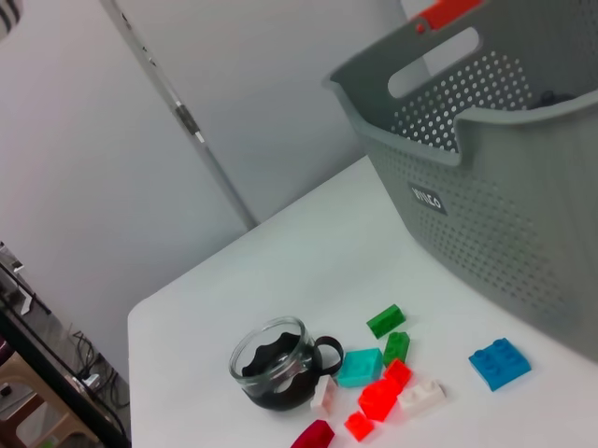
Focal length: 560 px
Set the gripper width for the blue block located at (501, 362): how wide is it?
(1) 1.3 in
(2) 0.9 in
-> (1)
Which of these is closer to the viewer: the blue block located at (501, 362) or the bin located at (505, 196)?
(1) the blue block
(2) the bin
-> (2)
